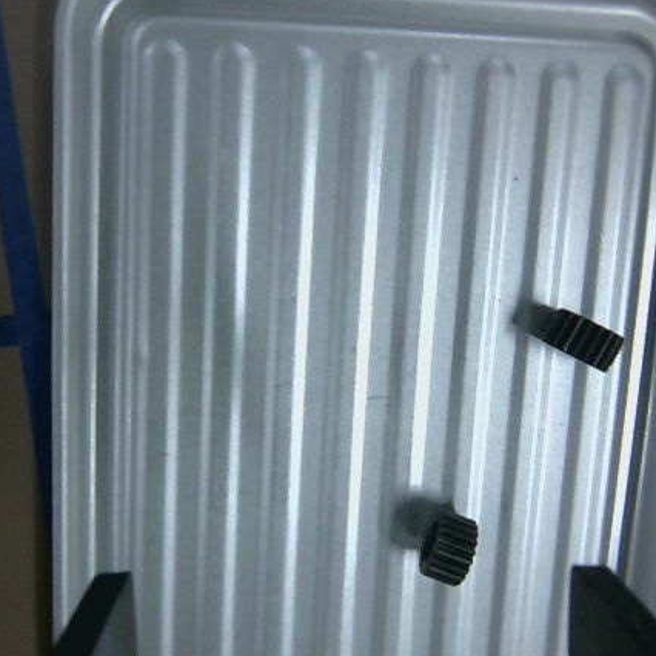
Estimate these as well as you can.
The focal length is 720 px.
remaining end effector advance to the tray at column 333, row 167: 0.07 m
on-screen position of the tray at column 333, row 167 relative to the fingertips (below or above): Above
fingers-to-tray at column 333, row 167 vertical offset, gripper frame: Up by 0.10 m
